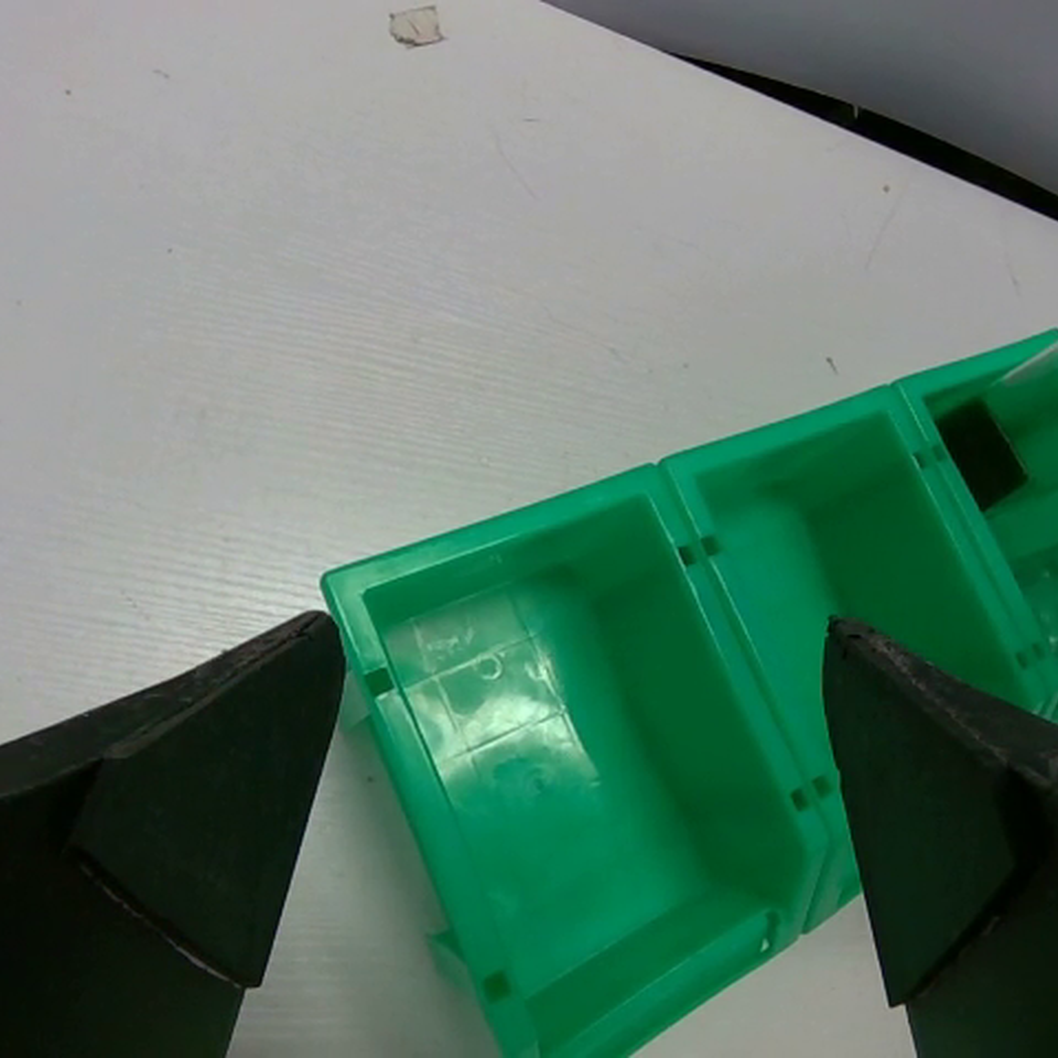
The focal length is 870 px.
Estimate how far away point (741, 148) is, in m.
0.48
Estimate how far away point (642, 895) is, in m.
0.33
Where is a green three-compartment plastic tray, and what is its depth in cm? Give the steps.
Pixel: (589, 666)
Opposite edges: (700, 447), (851, 898)
Size in the image = sqrt((851 - 700)^2 + (898 - 447)^2) = 476 px
Real size: about 17.7 cm
Distance = focal length * real size / size in the image = 870 * 17.7 / 476 = 32.4 cm
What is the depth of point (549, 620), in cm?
35.0
